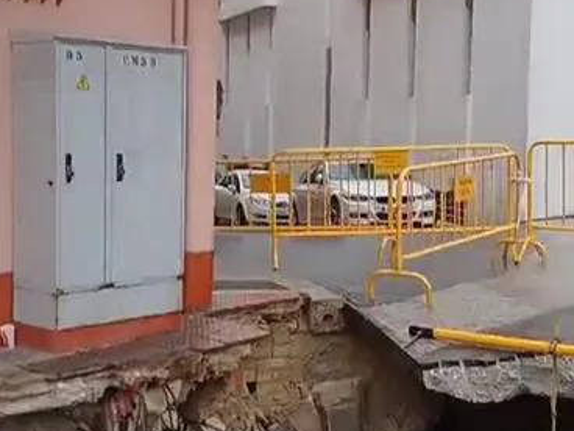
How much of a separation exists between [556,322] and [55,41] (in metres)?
4.03

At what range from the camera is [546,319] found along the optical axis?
8.12 metres

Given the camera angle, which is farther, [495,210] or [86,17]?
[495,210]

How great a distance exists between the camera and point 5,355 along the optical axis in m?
6.95

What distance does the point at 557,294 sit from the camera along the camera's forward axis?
920 centimetres

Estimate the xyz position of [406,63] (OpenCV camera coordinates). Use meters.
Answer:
(2.05, -2.61, 19.02)

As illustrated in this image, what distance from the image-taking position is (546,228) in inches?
458

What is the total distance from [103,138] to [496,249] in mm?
6075

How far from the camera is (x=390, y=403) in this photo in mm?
8602

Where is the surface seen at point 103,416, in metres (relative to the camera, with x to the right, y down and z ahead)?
(-1.09, 1.20, 6.54)

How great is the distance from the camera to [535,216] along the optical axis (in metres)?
15.9

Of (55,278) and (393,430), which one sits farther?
(393,430)

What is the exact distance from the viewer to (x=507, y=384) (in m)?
7.08

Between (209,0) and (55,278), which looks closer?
(55,278)

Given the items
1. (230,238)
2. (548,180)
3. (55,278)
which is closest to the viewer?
(55,278)

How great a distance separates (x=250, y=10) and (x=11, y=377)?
19892mm

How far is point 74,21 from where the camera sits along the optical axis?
742 cm

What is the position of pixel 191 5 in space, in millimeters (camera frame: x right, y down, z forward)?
(-704, -1537, 8125)

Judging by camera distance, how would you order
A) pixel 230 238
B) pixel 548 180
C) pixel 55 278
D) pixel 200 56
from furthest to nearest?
pixel 548 180 → pixel 230 238 → pixel 200 56 → pixel 55 278

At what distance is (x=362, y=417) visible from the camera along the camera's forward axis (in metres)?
8.52

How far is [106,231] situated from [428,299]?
2.72 metres

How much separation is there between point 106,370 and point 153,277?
1.17m

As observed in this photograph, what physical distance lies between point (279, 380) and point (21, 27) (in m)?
3.12
